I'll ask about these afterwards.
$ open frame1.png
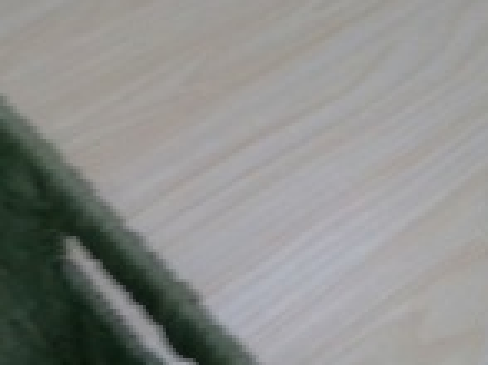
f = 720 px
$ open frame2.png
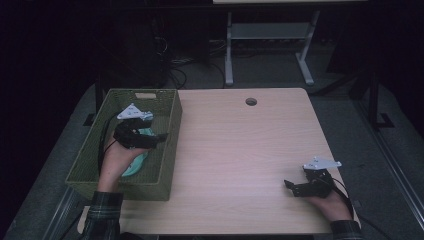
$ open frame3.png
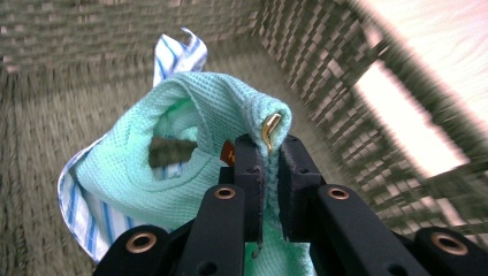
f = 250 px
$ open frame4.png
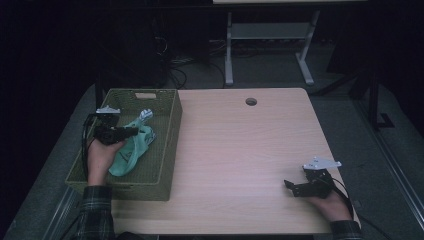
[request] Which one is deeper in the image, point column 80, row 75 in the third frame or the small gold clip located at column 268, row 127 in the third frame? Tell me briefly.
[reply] point column 80, row 75 in the third frame
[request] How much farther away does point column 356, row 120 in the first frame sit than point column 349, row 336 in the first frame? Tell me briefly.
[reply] Just about 8.2 cm.
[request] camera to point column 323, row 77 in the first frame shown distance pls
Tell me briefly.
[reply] Its depth is about 38.7 cm.
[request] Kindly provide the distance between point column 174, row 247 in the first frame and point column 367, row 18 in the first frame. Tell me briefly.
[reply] Approximately 19.5 cm.
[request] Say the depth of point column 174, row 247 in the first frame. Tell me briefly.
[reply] 30.4 cm.
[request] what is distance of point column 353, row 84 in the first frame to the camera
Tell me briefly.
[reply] About 38.7 cm.
